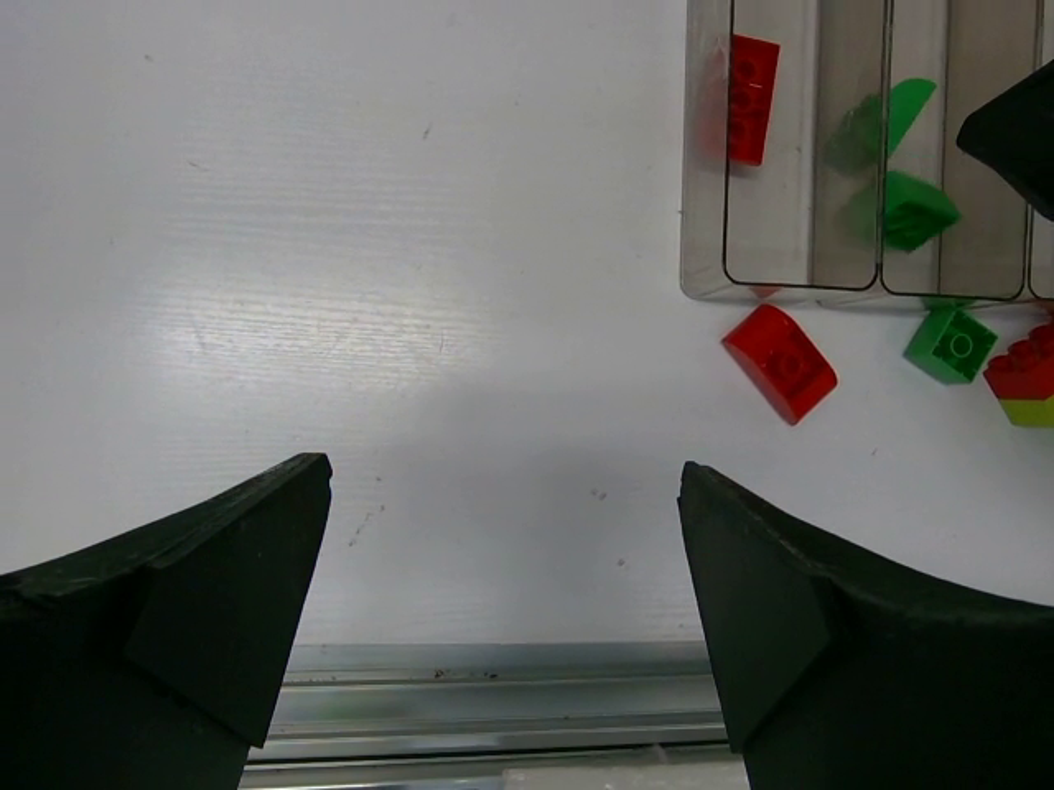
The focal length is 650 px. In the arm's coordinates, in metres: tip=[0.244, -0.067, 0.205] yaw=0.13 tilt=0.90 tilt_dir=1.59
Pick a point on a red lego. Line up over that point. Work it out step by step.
Red lego: pixel (769, 346)
Spot straight below the gripper: (464, 435)
Error right in the picture ≈ 0.158 m
Error up in the picture ≈ 0.049 m
Picture right, in the arm's axes = (cos(yaw), sin(yaw)) = (cos(0.13), sin(0.13)) = (0.992, 0.130)
Picture up, in the arm's axes = (-sin(yaw), cos(yaw)) = (-0.130, 0.992)
Move = error right × picture right + error up × picture up = 0.158 × (0.992, 0.130) + 0.049 × (-0.130, 0.992) = (0.150, 0.069) m
Goal = tip + move = (0.244, -0.067) + (0.150, 0.069) = (0.394, 0.002) m
Distance to move = √(0.150² + 0.069²) = 0.165 m
Lined up before the move (within 0.02 m)? 0.165 ≥ 0.02, so no
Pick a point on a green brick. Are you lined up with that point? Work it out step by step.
Green brick: pixel (919, 213)
Spot straight below the gripper: (464, 435)
Error right in the picture ≈ 0.234 m
Error up in the picture ≈ 0.120 m
Picture right, in the arm's axes = (cos(yaw), sin(yaw)) = (cos(0.13), sin(0.13)) = (0.992, 0.130)
Picture up, in the arm's axes = (-sin(yaw), cos(yaw)) = (-0.130, 0.992)
Move = error right × picture right + error up × picture up = 0.234 × (0.992, 0.130) + 0.120 × (-0.130, 0.992) = (0.217, 0.149) m
Goal = tip + move = (0.244, -0.067) + (0.217, 0.149) = (0.461, 0.082) m
Distance to move = √(0.217² + 0.149²) = 0.263 m
Lined up (within 0.02 m)? 0.263 ≥ 0.02, so no
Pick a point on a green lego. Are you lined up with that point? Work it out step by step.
Green lego: pixel (949, 346)
Spot straight below the gripper: (464, 435)
Error right in the picture ≈ 0.265 m
Error up in the picture ≈ 0.052 m
Picture right, in the arm's axes = (cos(yaw), sin(yaw)) = (cos(0.13), sin(0.13)) = (0.992, 0.130)
Picture up, in the arm's axes = (-sin(yaw), cos(yaw)) = (-0.130, 0.992)
Move = error right × picture right + error up × picture up = 0.265 × (0.992, 0.130) + 0.052 × (-0.130, 0.992) = (0.256, 0.086) m
Goal = tip + move = (0.244, -0.067) + (0.256, 0.086) = (0.500, 0.019) m
Distance to move = √(0.256² + 0.086²) = 0.270 m
Lined up (within 0.02 m)? 0.270 ≥ 0.02, so no
